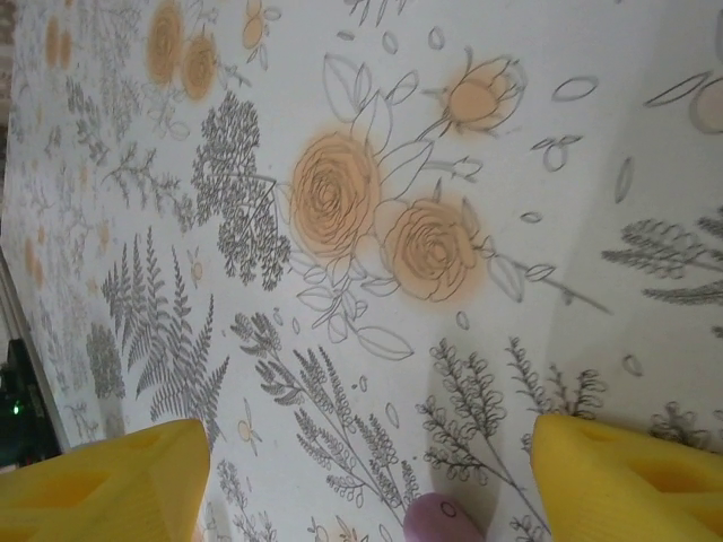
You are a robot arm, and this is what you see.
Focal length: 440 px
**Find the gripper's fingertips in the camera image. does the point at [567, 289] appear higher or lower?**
The point at [567, 289] is higher in the camera image.

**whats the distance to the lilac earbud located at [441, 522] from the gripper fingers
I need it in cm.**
About 3.3 cm from the lilac earbud located at [441, 522].

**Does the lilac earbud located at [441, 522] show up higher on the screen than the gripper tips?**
No.

